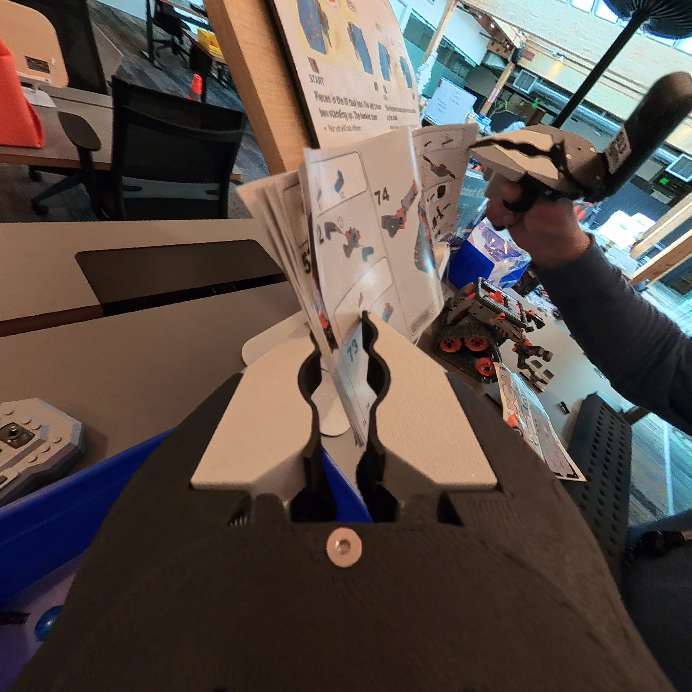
> Estimate how far from the lens the open instruction booklet located at (374,232) is.
Options: 157 millimetres | 96 millimetres
157 millimetres
> quick q: the instruction sheet located at (359,63) farther from cam than point (156,538)?
Options: No | Yes
Yes
> Depth reading at point (677,665)?
Options: 270 millimetres | 66 millimetres | 134 millimetres
270 millimetres
> Say which is nearer to the lens: the blue bin located at (67,498) or the loose printed sheet located at (531,419).
Options: the blue bin | the loose printed sheet
the blue bin
> Camera-to-blue box located at (479,258) range?
Options: 126 millimetres | 663 millimetres | 219 millimetres | 381 millimetres
663 millimetres
> Which is nearer to us in this shot, point (637,176) or point (652,447)?
Options: point (652,447) | point (637,176)
point (652,447)
> From where the camera is, is point (126,333) the more distant one compared to point (611,31)?
Options: No | Yes
No
> How much distance separates the camera from point (567,8)?
Options: 4538 millimetres | 7922 millimetres
4538 millimetres
